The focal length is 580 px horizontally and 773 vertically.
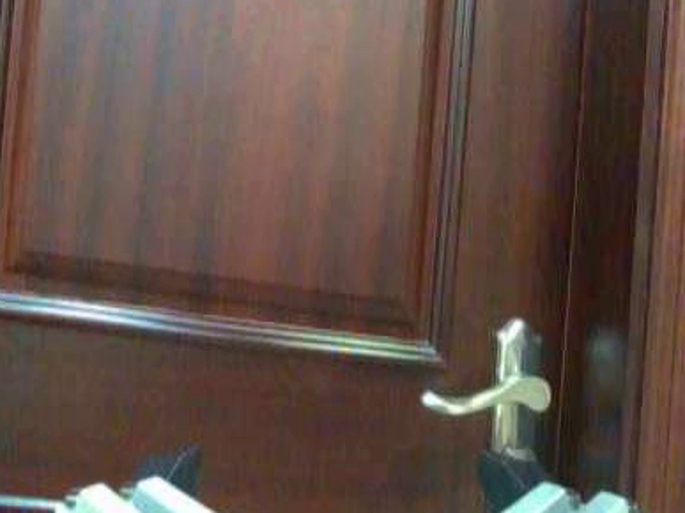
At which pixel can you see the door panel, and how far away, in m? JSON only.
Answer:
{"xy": [234, 89], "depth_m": 0.532}

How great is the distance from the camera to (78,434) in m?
0.499

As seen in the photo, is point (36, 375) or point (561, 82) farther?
point (561, 82)

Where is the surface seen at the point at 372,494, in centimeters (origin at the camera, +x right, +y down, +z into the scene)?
(2.7, 16.7, 53.5)

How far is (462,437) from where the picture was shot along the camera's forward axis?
549mm

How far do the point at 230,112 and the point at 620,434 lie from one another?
0.394m

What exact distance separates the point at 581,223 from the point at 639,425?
151 millimetres

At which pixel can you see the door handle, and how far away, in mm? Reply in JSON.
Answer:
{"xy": [498, 395], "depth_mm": 513}

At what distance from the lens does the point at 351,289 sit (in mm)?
541

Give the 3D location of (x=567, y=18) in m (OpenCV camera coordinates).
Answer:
(0.219, -0.175, 0.579)

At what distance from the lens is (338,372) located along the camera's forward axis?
0.535 meters

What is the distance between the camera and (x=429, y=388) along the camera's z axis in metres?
0.546

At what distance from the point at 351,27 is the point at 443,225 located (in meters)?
0.166

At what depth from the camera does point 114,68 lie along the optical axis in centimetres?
51.6

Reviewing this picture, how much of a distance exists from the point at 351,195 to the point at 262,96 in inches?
4.25

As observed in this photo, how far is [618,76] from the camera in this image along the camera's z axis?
20.54 inches

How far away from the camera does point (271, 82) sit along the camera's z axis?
537 millimetres

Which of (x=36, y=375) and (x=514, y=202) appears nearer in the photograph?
(x=36, y=375)

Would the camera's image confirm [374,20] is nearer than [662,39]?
No
